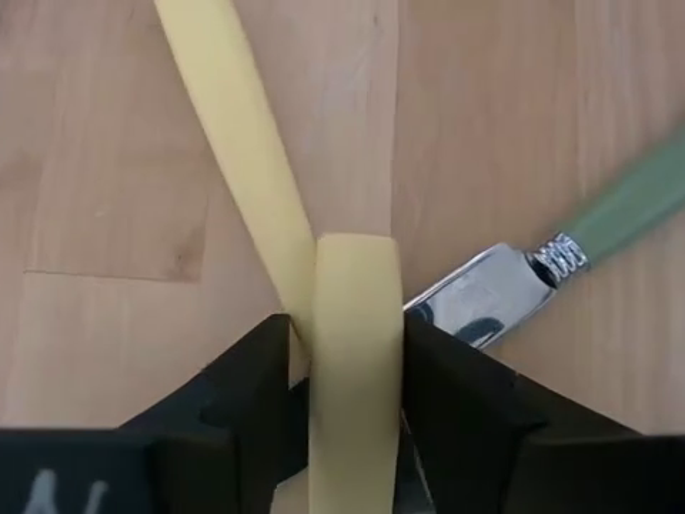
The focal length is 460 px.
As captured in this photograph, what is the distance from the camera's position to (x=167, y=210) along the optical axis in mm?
113

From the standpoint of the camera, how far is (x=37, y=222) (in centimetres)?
11.1

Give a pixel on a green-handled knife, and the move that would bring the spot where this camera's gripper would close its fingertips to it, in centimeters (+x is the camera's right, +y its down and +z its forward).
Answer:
(657,186), offset (7.1, -3.6, 0.1)

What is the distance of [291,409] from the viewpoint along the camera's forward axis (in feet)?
0.330

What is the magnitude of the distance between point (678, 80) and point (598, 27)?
0.023m

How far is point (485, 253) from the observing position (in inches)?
4.35

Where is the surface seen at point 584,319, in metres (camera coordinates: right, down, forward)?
(0.055, 0.014, 0.110)

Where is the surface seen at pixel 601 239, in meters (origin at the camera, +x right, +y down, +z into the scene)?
(0.059, -0.004, 0.110)

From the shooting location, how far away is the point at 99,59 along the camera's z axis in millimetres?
119

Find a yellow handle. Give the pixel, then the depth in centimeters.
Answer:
[353,329], 9.5 centimeters

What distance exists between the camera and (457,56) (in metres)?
0.121

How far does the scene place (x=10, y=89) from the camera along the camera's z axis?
11.7 centimetres

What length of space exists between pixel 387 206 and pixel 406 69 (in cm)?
3.7

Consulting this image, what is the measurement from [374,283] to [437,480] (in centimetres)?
4.0

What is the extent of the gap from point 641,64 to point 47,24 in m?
0.157

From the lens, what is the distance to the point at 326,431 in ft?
0.312
